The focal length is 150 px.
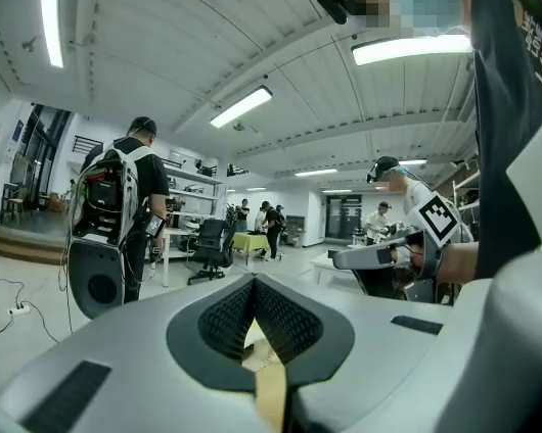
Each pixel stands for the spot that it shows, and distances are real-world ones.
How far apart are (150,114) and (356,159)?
17.639 ft

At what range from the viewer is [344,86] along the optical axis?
5.430ft

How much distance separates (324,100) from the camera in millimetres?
2009

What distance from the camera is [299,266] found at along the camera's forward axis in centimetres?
384.1

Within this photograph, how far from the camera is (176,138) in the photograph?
10.472ft

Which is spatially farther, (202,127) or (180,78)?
(202,127)

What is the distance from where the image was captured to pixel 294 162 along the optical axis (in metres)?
4.856

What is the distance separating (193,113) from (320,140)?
2.539 m

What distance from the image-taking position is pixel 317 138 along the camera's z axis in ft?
9.671

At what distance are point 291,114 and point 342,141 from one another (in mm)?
1485

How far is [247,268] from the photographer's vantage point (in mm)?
3302

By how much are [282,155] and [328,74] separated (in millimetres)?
2880

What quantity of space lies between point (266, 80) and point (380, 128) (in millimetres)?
2108

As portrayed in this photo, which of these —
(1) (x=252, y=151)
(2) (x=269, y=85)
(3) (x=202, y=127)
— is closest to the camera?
(2) (x=269, y=85)

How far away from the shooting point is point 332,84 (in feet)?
5.426

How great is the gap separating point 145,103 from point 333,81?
3.204 meters

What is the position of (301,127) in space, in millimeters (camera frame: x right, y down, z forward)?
(652, -1801, 2838)

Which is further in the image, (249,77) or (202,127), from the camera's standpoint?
(202,127)

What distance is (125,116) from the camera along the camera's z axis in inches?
81.11

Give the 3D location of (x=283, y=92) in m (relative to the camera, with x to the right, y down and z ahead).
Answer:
(0.240, -1.842, 1.898)

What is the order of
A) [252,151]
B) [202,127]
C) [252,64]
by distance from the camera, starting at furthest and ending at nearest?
1. [252,151]
2. [202,127]
3. [252,64]

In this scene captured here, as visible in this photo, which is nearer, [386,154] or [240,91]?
[240,91]

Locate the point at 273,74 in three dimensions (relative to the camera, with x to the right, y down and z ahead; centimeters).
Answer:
(8.8, -185.4, 154.6)
